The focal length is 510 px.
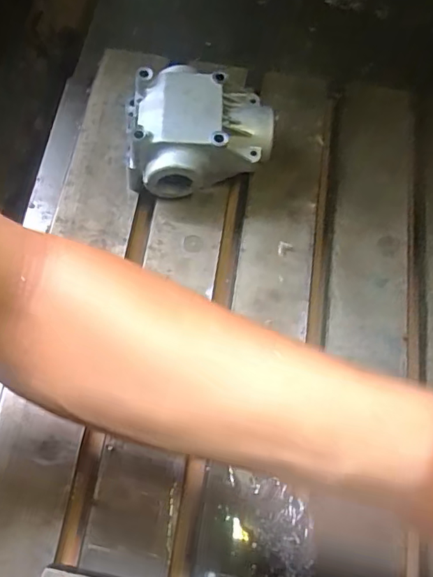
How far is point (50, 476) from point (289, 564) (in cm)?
22.4

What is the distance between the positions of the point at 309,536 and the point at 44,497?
0.238m

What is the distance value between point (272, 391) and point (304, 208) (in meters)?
0.382

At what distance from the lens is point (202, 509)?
0.457m

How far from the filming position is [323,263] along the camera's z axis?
581 millimetres

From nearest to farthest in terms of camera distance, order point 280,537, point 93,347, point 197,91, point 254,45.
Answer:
point 93,347 < point 280,537 < point 197,91 < point 254,45

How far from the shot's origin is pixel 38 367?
26.0 centimetres

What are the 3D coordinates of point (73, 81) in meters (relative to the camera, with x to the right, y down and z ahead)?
(-0.209, -0.298, 0.725)

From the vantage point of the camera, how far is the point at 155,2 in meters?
0.883

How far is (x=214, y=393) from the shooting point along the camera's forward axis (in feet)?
0.814

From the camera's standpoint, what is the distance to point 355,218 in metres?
0.615

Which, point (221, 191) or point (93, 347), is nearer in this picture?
point (93, 347)

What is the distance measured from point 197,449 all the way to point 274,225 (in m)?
0.373

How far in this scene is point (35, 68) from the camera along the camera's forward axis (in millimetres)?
1307

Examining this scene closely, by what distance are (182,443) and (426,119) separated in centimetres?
56.9

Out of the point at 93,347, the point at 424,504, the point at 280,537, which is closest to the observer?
the point at 424,504

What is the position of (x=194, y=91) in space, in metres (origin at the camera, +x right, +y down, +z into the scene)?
(-0.027, -0.205, 0.548)

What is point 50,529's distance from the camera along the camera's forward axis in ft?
1.407

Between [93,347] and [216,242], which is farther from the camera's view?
[216,242]

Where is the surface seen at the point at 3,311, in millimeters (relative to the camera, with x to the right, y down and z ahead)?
(-110, 12, 249)

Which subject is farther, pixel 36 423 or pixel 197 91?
pixel 197 91

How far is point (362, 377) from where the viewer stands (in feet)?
0.807

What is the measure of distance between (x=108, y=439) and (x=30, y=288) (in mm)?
255
